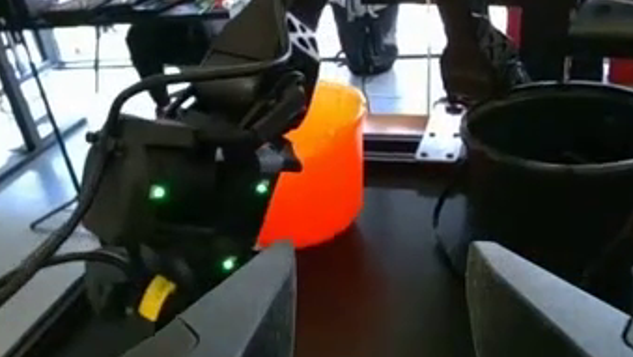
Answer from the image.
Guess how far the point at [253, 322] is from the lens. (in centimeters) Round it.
8 cm.
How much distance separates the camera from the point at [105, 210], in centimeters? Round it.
37 cm.
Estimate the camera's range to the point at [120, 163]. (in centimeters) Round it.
36 cm.
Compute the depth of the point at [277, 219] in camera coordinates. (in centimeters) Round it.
59 cm.
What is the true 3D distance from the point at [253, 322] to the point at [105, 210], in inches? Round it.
12 in.
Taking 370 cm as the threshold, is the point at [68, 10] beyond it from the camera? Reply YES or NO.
NO.
